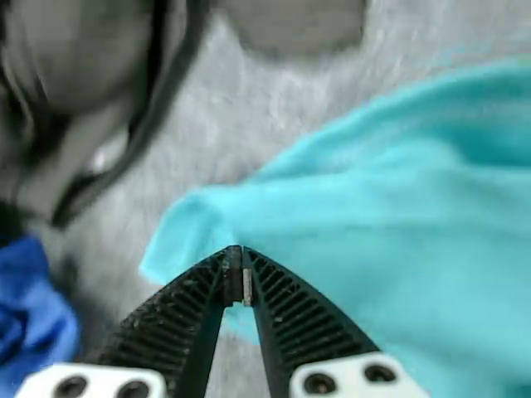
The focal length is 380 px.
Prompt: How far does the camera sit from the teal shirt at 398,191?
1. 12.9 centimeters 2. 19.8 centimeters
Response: 1. 12.9 centimeters

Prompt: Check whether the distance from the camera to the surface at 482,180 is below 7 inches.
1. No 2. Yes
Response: 2. Yes

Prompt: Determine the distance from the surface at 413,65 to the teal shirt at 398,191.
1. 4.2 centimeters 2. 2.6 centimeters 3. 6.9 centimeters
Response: 1. 4.2 centimeters

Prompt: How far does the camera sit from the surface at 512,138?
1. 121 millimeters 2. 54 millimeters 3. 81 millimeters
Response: 1. 121 millimeters

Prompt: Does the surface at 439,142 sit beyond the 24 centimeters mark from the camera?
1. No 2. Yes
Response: 1. No

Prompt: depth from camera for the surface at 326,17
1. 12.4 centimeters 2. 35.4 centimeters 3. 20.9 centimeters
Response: 1. 12.4 centimeters

